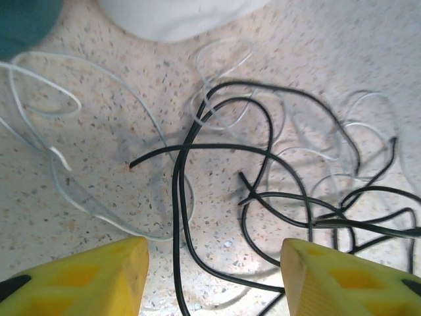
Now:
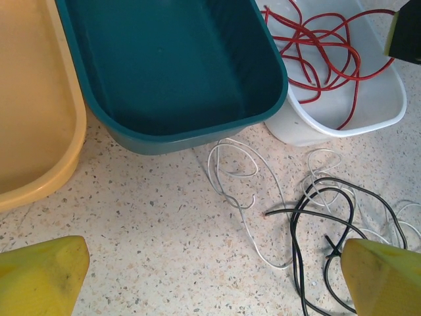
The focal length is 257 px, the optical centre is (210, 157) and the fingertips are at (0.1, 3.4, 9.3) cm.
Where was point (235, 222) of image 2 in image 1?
[78, 190]
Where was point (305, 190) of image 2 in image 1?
[196, 112]
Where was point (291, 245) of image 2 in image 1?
[179, 202]
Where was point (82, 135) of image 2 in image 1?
out of view
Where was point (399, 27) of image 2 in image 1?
out of view
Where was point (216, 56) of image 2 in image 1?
out of view
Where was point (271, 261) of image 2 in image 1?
[152, 233]
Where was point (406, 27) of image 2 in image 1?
out of view
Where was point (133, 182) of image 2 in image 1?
out of view
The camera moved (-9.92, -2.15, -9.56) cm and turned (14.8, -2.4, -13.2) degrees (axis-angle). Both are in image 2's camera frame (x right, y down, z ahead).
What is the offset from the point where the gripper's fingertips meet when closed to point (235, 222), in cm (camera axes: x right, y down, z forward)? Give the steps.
Match in image 1: (78, 190)
Lens distortion: small
Corrected for the turn = (78, 190) rotated by (-14.8, 2.4, 13.2) degrees = (73, 227)
Disparity in x = 73 - 235 = -162 px
Pixels from centre = 73 - 210 = -137 px
Depth = (focal length * move right - pixels from centre * move ahead) / disparity = (257 * (-9.92) - (-137) * (-9.56)) / (-162) = (-2549.44 - 1309.72) / (-162) = -3859.16 / (-162) = 23.8 cm
Right of the camera = (x - centre x) * depth / focal length = (235 - 210) * 23.8 / 257 = 2.3 cm
Down from the camera = (y - centre y) * depth / focal length = (222 - 157) * 23.8 / 257 = 6.0 cm
From the fingertips = (right, down, depth) - fingertips = (2.3, 6.0, 23.8) - (0.1, 3.4, 9.3) = (2.2, 2.6, 14.5) cm
Would the fingertips close on that exact spot? no
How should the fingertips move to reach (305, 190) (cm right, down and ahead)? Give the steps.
Match in image 1: (196, 112)
Lens distortion: small
Corrected for the turn = (196, 112) rotated by (-14.8, 2.4, 13.2) degrees = (210, 178)
Disparity in x = 210 - 305 = -95 px
Pixels from centre = 210 - 210 = 0 px
Depth = (focal length * move right - pixels from centre * move ahead) / disparity = (257 * (-9.92) - 0 * (-9.56)) / (-95) = (-2549.44 - 0) / (-95) = -2549.44 / (-95) = 26.8 cm
Right of the camera = (x - centre x) * depth / focal length = (305 - 210) * 26.8 / 257 = 9.9 cm
Down from the camera = (y - centre y) * depth / focal length = (190 - 157) * 26.8 / 257 = 3.4 cm
From the fingertips = (right, down, depth) - fingertips = (9.9, 3.4, 26.8) - (0.1, 3.4, 9.3) = (9.8, 0.0, 17.5) cm
Would the fingertips close on that exact spot? no
